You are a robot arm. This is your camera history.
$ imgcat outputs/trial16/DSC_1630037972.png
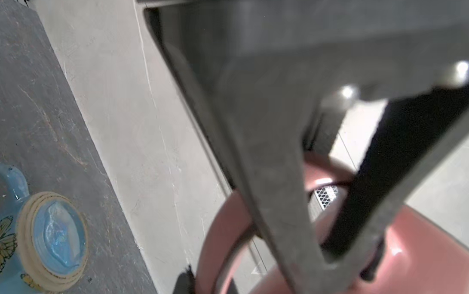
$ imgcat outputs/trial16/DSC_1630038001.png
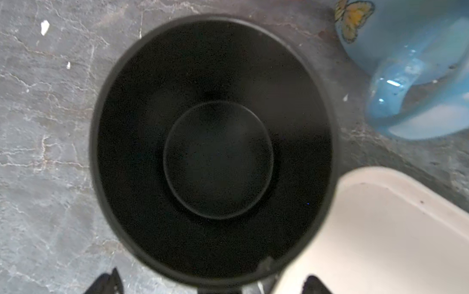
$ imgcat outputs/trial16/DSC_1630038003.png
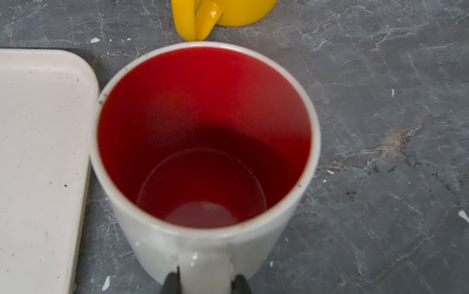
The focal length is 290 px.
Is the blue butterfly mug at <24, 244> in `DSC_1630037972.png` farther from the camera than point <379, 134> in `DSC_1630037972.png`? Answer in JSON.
{"answer": true}
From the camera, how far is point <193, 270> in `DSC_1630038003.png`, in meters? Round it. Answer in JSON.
{"answer_m": 0.08}
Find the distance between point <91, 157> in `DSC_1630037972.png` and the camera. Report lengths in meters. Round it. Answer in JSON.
{"answer_m": 0.57}
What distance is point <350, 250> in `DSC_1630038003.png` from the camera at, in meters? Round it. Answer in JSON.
{"answer_m": 0.19}
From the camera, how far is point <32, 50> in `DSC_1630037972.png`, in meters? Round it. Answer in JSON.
{"answer_m": 0.52}
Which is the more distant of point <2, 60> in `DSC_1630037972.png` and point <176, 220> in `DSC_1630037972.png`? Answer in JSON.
{"answer": "point <176, 220> in `DSC_1630037972.png`"}
